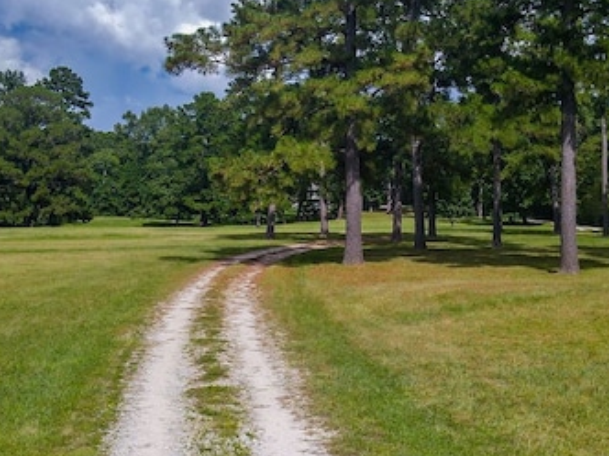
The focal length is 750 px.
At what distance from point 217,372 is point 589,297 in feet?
38.6

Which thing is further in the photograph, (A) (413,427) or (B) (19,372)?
(B) (19,372)

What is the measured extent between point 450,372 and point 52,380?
628 centimetres

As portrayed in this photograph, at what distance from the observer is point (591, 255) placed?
3498 centimetres

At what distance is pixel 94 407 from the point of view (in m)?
10.1

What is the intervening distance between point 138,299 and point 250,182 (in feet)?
29.4

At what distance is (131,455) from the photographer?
8.18 metres

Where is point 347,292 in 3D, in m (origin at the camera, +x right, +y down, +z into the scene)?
(1.29, 1.91, 22.25)

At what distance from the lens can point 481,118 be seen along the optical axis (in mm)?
27295

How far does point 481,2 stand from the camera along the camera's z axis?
92.2ft

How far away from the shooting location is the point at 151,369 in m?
12.4

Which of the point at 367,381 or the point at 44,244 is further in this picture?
the point at 44,244

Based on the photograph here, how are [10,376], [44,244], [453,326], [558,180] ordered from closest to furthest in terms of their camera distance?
[10,376] < [453,326] < [44,244] < [558,180]

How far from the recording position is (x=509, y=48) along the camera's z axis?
88.5ft

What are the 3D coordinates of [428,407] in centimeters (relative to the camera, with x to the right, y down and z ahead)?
(169, 245, 1010)

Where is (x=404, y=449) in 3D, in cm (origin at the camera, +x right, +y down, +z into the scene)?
(112, 249, 829)

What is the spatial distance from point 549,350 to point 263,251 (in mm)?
26763

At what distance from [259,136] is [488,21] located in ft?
41.6

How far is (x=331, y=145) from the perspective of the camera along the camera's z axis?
30.2 metres

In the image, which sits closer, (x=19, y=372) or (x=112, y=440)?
(x=112, y=440)

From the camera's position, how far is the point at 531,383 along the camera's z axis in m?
11.2

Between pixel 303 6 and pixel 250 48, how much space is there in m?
4.37

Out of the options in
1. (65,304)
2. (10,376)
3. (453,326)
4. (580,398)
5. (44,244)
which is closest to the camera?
(580,398)
